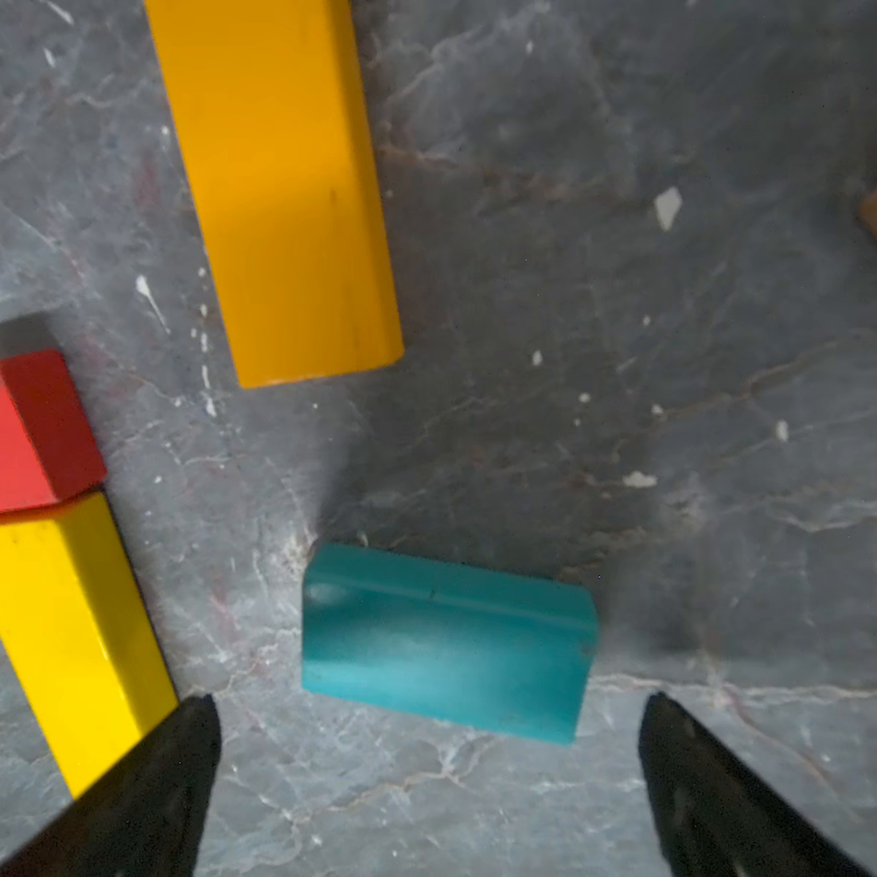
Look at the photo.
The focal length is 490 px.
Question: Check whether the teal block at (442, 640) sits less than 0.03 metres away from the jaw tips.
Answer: Yes.

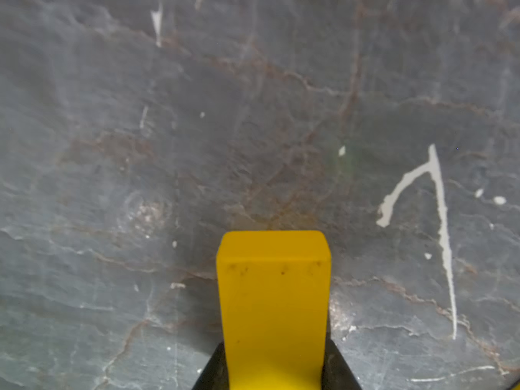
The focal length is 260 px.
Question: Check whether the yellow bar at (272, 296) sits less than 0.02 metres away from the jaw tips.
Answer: No.

